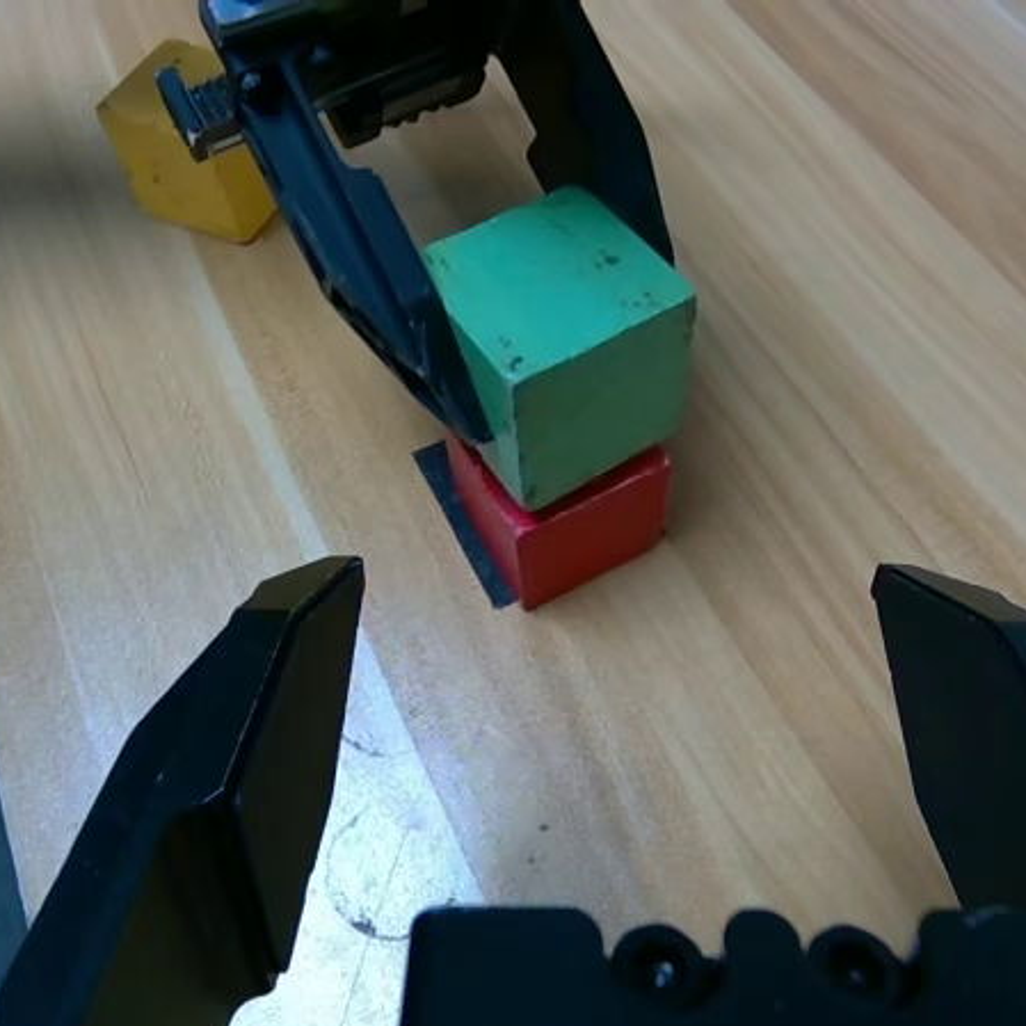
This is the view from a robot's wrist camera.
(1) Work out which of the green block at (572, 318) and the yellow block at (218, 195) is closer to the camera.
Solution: the green block
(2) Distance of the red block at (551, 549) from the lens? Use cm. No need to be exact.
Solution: 21 centimeters
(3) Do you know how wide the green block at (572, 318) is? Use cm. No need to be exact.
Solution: 4 centimeters
